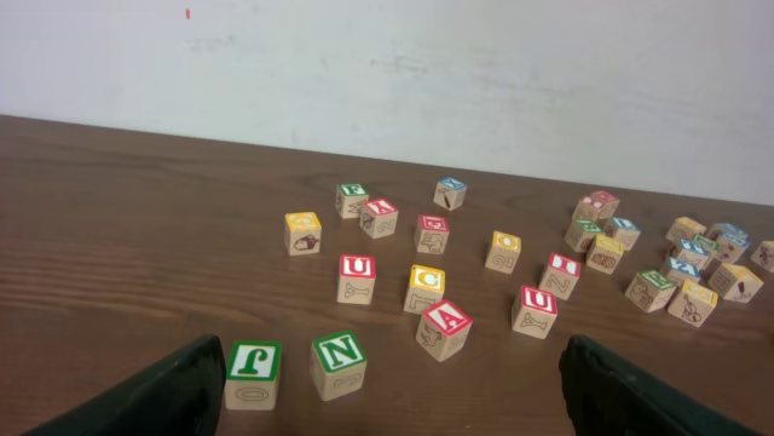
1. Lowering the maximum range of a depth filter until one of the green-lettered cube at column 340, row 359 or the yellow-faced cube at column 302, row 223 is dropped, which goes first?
the yellow-faced cube
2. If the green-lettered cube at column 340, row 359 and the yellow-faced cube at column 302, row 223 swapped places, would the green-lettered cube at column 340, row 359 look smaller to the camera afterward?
yes
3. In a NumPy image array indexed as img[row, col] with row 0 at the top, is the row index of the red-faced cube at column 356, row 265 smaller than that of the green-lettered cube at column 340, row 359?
yes
